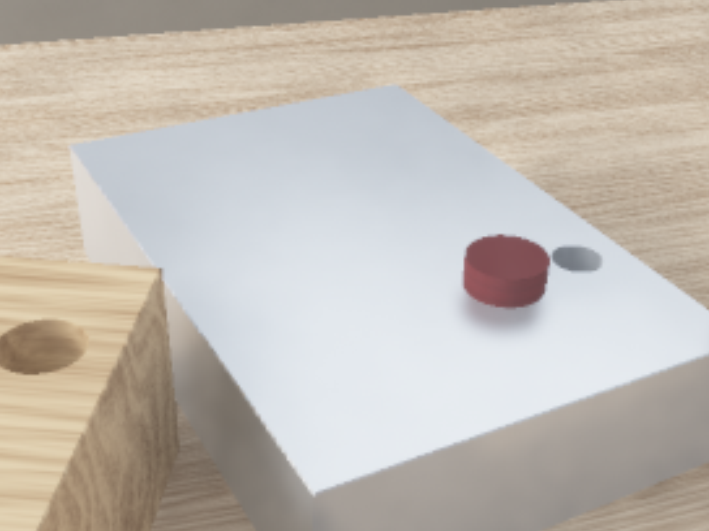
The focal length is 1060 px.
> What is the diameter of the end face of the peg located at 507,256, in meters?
0.03
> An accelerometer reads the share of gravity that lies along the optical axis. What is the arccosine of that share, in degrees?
58
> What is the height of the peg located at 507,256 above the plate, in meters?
0.01
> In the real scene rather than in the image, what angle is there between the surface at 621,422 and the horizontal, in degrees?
90
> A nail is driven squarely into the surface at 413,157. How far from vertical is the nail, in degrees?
0
